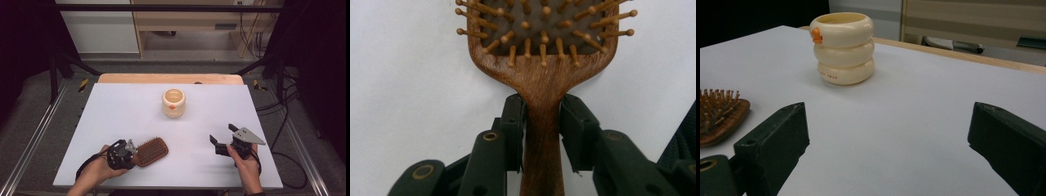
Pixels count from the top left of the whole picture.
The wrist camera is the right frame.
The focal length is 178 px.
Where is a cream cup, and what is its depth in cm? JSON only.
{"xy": [843, 46], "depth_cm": 25.7}
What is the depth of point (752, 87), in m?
0.304
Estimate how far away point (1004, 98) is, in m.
0.264
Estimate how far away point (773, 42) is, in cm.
49.0
